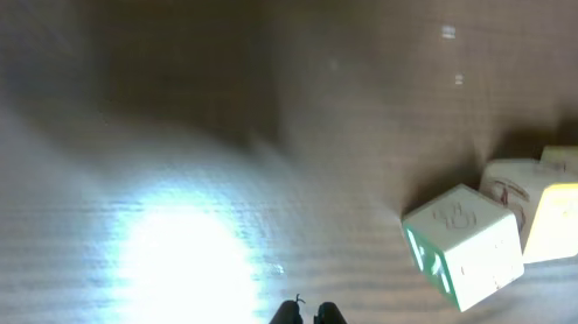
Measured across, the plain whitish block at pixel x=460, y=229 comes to 0.040 m.
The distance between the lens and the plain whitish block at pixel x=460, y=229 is 0.136 m.
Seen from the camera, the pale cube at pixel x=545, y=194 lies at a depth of 0.133 m.
